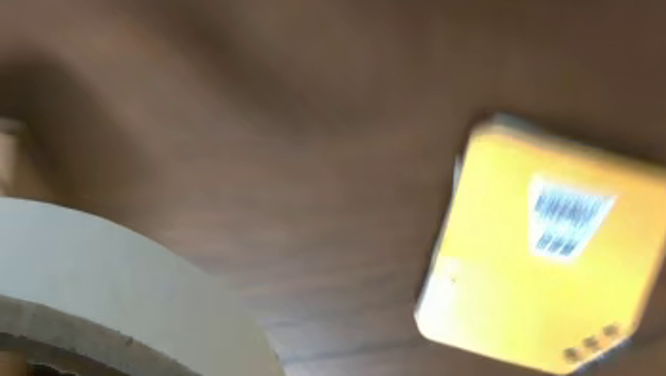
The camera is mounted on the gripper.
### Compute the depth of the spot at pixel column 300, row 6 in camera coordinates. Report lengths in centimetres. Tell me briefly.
It's about 24.0 centimetres away.

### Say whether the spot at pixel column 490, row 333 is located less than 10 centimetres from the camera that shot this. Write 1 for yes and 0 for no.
0

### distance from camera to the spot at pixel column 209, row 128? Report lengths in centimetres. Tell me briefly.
I'd say 24.2 centimetres.

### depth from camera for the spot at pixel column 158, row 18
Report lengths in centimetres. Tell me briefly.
23.9 centimetres, roughly.

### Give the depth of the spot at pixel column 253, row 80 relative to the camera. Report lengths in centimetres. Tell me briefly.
Estimated at 24.1 centimetres.

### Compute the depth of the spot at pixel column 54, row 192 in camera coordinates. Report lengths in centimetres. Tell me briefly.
The spot at pixel column 54, row 192 sits about 24.2 centimetres away.

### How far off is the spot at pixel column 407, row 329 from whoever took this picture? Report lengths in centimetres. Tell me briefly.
The spot at pixel column 407, row 329 sits about 24.9 centimetres away.

